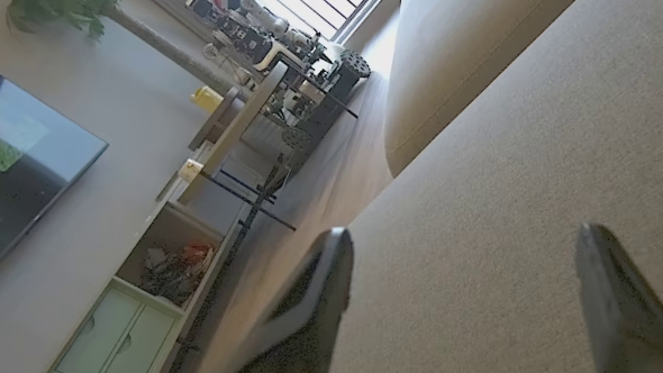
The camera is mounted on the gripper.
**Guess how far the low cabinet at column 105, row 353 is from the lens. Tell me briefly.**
Roughly 2.31 metres.

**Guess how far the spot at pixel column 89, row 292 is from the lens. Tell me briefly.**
Roughly 2.81 metres.

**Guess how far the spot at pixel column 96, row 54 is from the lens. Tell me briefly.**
Roughly 3.69 metres.

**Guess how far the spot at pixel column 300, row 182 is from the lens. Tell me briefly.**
Roughly 3.04 metres.

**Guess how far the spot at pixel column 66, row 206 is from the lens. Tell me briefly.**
Roughly 3.02 metres.

